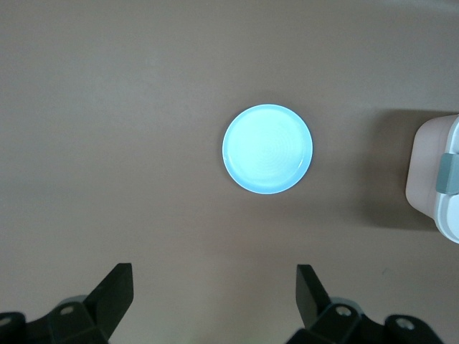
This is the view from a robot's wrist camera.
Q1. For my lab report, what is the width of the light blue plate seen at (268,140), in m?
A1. My estimate is 0.186 m.

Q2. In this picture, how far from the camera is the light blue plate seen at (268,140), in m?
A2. The light blue plate seen at (268,140) sits about 0.587 m away.

